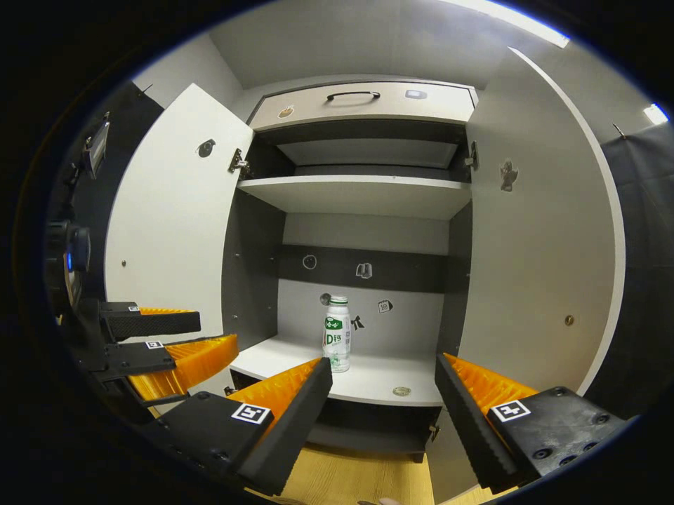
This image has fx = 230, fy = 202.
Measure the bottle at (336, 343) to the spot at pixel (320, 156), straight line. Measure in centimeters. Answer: The Euclidean distance from the bottle at (336, 343) to the spot at pixel (320, 156) measures 55.9cm.
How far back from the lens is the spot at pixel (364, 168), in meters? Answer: In camera coordinates, the spot at pixel (364, 168) has a depth of 0.626m.
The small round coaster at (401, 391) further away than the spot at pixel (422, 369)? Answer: no
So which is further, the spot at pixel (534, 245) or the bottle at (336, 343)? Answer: Of the two, the spot at pixel (534, 245) and the bottle at (336, 343), the farther is the bottle at (336, 343).
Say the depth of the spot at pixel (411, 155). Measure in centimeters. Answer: Relative to the camera, the spot at pixel (411, 155) sits at a depth of 50.8cm.
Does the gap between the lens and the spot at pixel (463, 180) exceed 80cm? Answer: no
